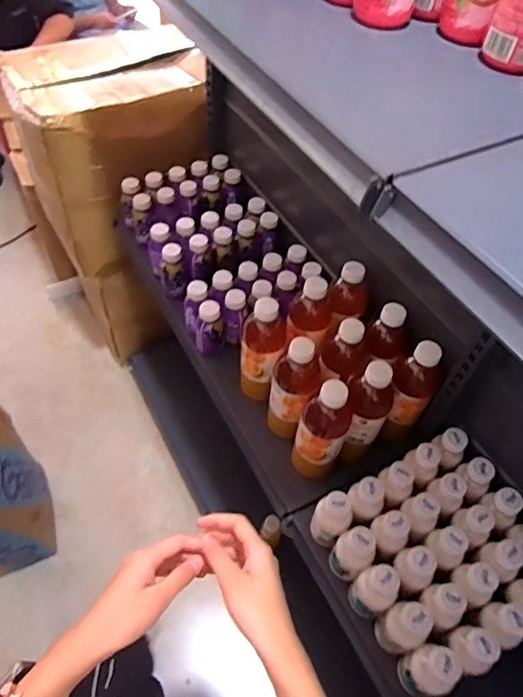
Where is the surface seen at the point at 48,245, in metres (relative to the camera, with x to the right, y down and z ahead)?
(-0.908, -0.440, 2.146)

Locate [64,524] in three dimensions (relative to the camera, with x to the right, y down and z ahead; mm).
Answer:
(-630, 563, 1612)

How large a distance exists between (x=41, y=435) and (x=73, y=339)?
39.4 centimetres

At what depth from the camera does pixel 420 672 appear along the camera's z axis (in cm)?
67.6

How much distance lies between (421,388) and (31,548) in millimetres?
1179

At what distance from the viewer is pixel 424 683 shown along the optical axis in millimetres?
672

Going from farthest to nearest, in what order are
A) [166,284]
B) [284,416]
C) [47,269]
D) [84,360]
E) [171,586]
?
[47,269] > [84,360] > [166,284] > [284,416] > [171,586]

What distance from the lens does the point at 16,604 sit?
153.0 centimetres

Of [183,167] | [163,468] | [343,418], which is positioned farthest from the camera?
[163,468]

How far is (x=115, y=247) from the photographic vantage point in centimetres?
144.6

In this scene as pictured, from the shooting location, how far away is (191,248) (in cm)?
111.2

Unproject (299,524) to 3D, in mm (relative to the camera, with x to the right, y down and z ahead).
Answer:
(67, 310, 888)

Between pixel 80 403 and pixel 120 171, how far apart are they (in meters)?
0.998

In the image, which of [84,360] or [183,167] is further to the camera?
[84,360]

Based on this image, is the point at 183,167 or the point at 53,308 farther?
the point at 53,308

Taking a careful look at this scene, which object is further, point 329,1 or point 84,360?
point 84,360

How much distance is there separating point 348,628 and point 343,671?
487mm

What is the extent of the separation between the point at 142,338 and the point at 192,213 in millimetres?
747

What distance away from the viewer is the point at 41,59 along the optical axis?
1.335 meters

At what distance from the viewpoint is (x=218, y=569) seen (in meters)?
0.465

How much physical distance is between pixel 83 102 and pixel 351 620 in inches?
50.13

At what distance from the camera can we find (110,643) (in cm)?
43.4

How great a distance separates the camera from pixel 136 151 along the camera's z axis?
4.141 feet
